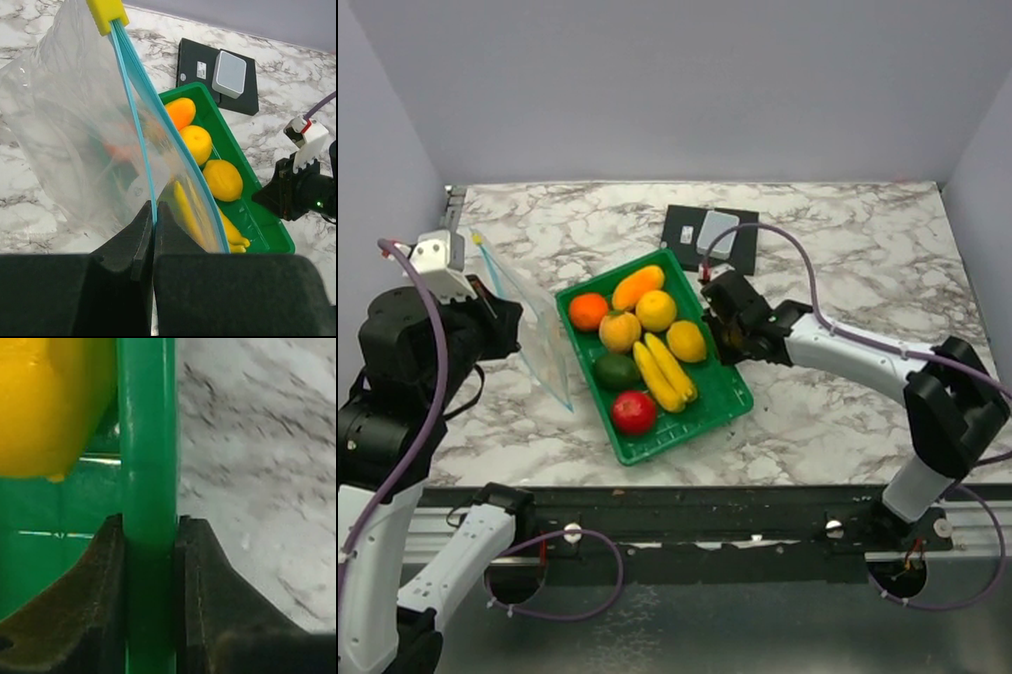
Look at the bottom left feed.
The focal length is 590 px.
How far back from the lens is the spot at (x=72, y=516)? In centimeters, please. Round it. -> about 19 centimeters
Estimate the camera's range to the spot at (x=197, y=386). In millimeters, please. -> about 198 millimeters
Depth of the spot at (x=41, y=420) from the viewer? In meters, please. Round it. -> about 0.13 meters
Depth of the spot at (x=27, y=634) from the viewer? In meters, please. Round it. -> about 0.08 meters
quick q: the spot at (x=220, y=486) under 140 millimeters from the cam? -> no
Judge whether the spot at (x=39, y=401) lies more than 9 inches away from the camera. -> no
